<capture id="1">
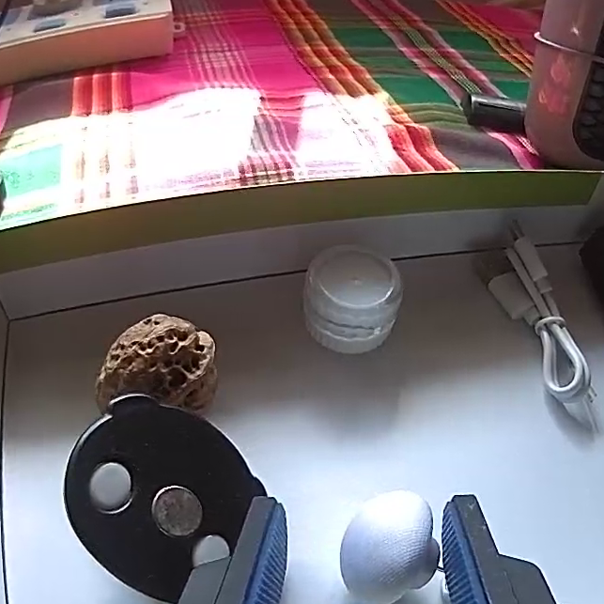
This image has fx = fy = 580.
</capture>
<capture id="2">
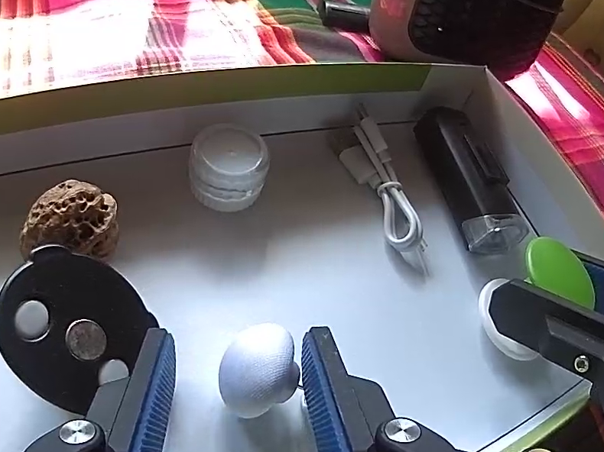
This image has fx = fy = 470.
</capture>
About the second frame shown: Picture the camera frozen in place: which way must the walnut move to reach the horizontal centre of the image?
right

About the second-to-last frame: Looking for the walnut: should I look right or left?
left

